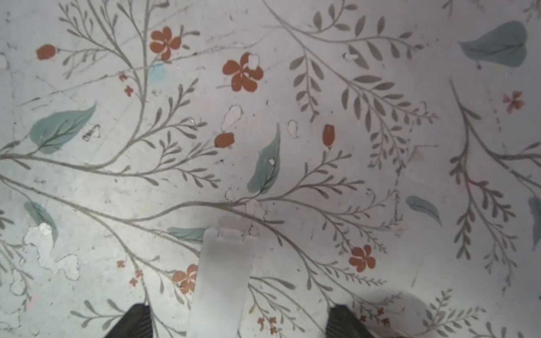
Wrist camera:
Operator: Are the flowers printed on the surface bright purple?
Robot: No, they're reddish-brown.
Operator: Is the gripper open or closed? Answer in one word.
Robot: Open
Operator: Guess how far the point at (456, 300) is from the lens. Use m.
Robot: 0.161 metres
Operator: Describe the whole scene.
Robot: A pale surface printed with leafy branches, blue-green leaves and small reddish flowers fills the view, with some worn or stained-looking patches. A plain, pale rectangular strip lies on it near the bottom, left of centre. Two dark gripper tips show at the bottom edge, on either side of the strip.
